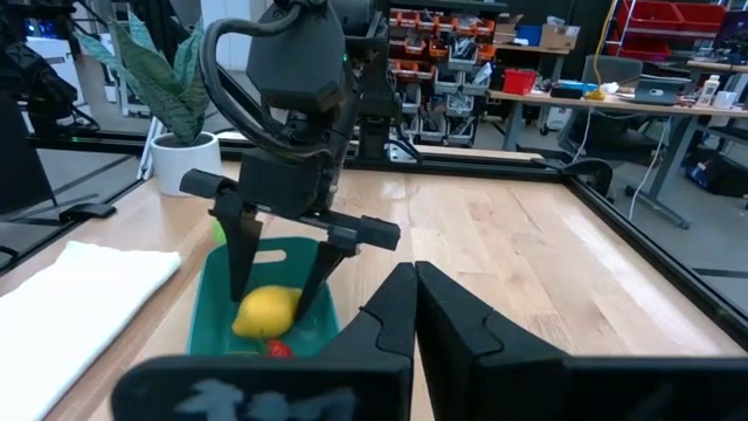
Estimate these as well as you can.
**Question:** If this photo were printed on thin paper and viewed from the front, which side would the white pot @ (175,159) be on, right or left?
**Answer:** left

**Question:** From the point of view of a person staring straight into this camera, is the white pot @ (175,159) toward their left or right?
**Answer:** right

